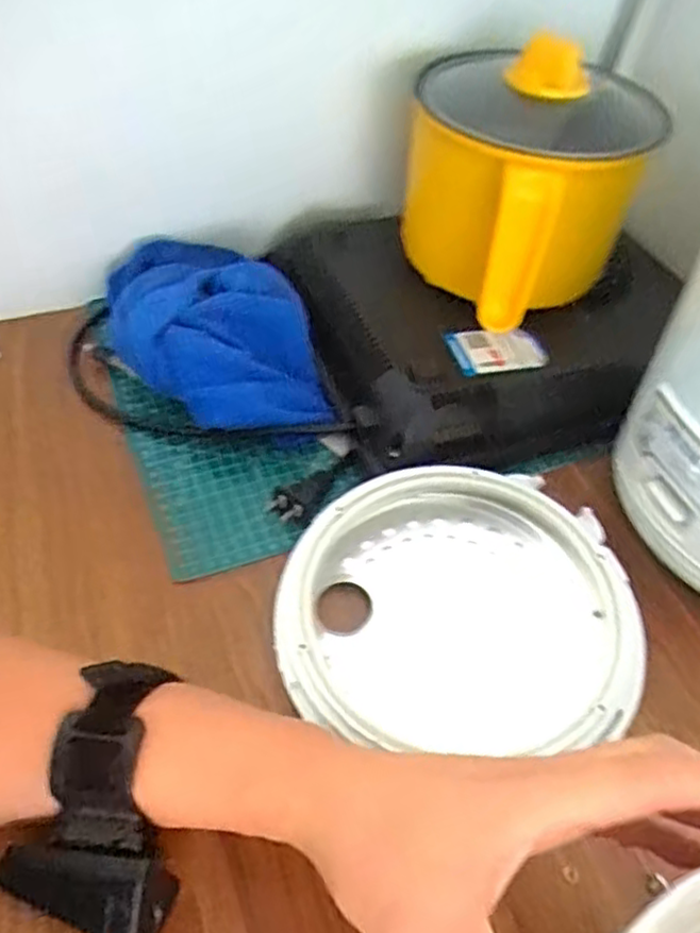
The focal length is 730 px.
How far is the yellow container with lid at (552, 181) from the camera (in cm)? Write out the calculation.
Edge pixels: (539, 31), (539, 310)
Physical size ≈ 19.4 cm
Size in the image = 310 − 31 = 279 px
Depth = focal length × physical size ÷ size in the image = 730 × 19.4 ÷ 279 = 50.8 cm
